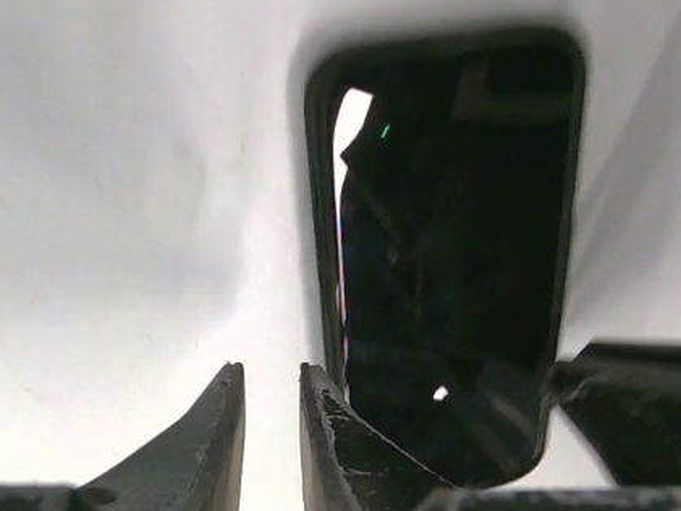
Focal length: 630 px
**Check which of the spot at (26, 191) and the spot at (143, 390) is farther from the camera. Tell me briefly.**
The spot at (143, 390) is deeper.

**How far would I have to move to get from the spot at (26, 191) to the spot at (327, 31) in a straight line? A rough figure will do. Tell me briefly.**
~8 cm

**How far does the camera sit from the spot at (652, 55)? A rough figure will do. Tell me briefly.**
Its depth is about 19 cm.

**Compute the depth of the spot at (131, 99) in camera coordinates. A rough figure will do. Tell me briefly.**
I'd say 15 cm.

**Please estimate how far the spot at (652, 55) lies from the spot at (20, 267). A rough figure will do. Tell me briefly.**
They're about 18 cm apart.

